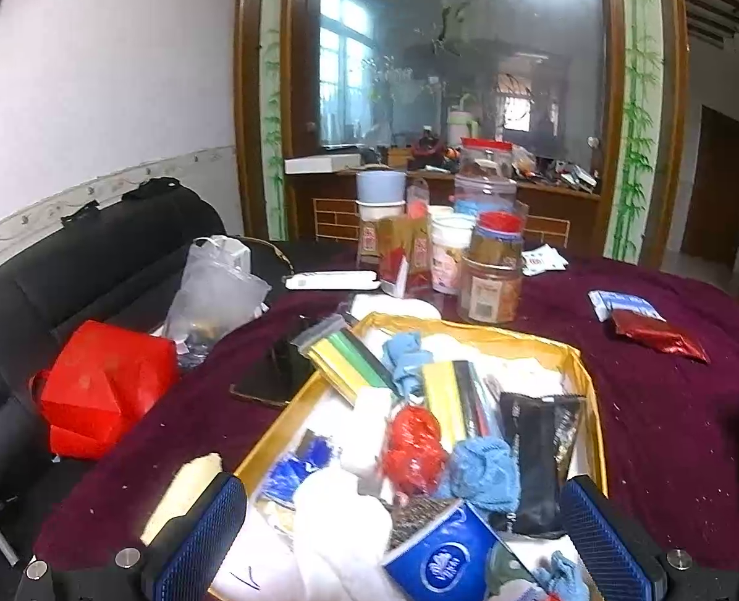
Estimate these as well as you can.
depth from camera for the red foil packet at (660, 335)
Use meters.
About 0.410 meters from the camera.
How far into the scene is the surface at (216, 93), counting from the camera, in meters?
About 1.555 meters from the camera.
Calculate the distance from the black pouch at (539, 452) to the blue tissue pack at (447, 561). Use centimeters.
About 11.8 centimeters, straight-line.
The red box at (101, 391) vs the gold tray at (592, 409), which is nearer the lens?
Should be the gold tray.
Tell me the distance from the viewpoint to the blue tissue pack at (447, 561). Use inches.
The camera is 5.7 inches from the blue tissue pack at (447, 561).
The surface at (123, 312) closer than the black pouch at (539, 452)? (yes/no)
No.
